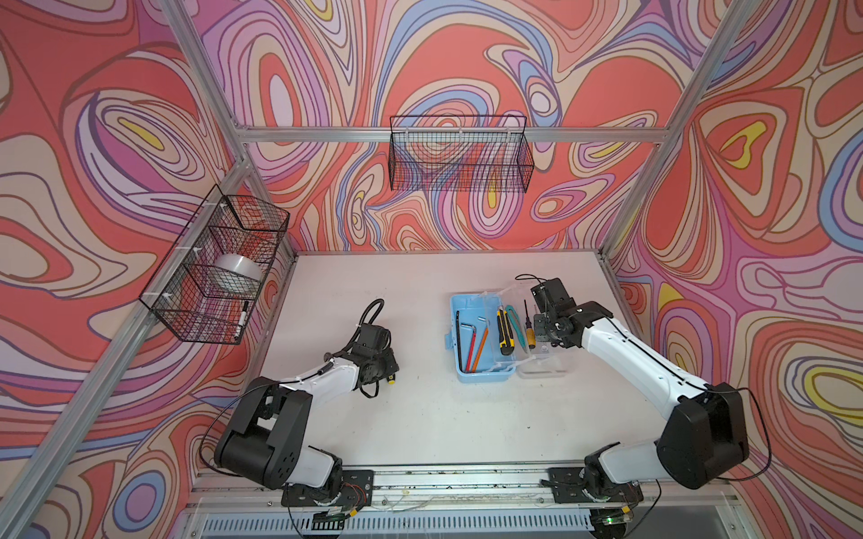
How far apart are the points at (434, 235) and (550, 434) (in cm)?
75.0
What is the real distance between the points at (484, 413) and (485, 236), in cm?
63.9
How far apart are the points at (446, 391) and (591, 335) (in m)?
0.46
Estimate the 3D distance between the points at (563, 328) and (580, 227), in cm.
73.7
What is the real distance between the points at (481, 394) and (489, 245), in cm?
59.1
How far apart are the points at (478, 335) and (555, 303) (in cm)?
38.7
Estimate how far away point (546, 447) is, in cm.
82.7
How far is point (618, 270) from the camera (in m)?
1.22
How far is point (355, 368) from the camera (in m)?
0.64
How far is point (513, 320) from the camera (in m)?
0.95
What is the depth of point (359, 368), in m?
0.65
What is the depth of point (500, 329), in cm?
92.9
